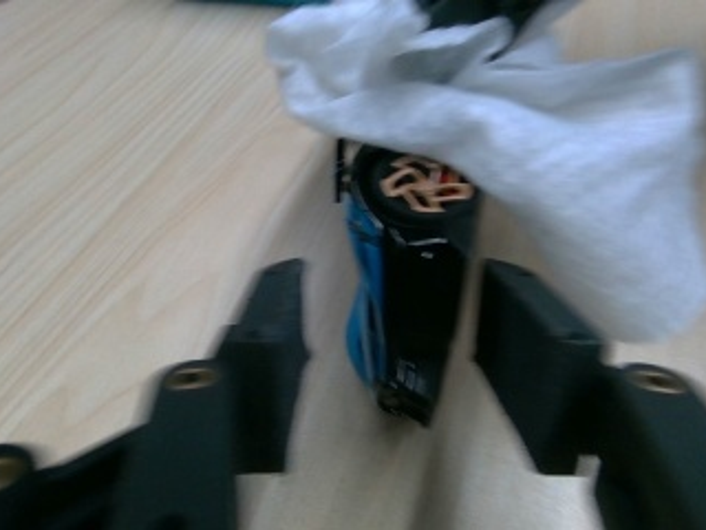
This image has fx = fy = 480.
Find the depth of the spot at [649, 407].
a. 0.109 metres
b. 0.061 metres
b
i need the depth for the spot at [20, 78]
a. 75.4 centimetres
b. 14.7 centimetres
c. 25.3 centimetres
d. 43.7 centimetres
c
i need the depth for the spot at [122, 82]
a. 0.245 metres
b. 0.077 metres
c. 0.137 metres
a
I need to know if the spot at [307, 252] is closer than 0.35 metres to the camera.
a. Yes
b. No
a
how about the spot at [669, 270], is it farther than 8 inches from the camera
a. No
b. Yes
a
